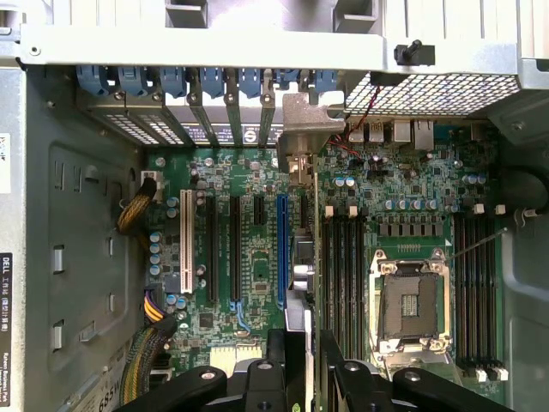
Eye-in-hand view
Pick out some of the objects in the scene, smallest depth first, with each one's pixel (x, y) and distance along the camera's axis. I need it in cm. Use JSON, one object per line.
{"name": "black yellow cable bundle", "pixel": [149, 341], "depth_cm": 21.6}
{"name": "black yellow cable bundle", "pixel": [127, 220], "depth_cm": 22.5}
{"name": "black yellow cable bundle", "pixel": [153, 312], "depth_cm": 25.2}
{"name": "green motherboard", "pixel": [404, 203], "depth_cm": 30.5}

